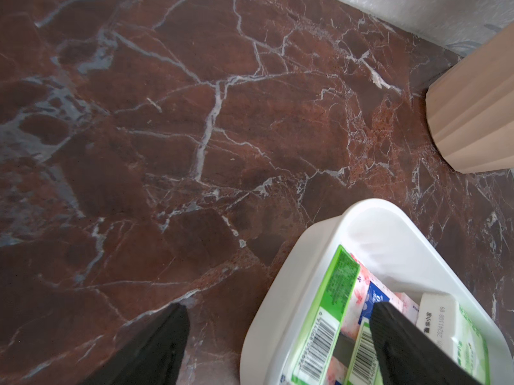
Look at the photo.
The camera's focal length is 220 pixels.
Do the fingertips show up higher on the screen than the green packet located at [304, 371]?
Yes.
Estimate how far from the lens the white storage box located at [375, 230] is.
7 inches.
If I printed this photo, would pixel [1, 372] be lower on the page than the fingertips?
Yes.
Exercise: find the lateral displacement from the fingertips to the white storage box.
Right by 3 inches.
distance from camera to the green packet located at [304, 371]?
4 inches.
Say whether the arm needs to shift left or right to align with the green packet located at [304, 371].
Right.
